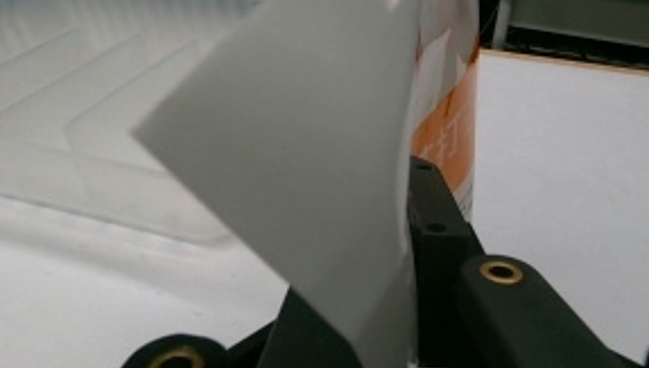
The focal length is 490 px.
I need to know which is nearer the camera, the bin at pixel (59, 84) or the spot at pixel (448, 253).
the spot at pixel (448, 253)
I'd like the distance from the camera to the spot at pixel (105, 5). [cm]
That's 35.2 centimeters.
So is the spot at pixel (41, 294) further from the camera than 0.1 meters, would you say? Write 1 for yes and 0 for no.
1
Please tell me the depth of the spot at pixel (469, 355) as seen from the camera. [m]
Close to 0.073 meters.
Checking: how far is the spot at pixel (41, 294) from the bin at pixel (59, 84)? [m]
Estimated: 0.123 meters.
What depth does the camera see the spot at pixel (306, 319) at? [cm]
Depth: 6.6 centimeters.
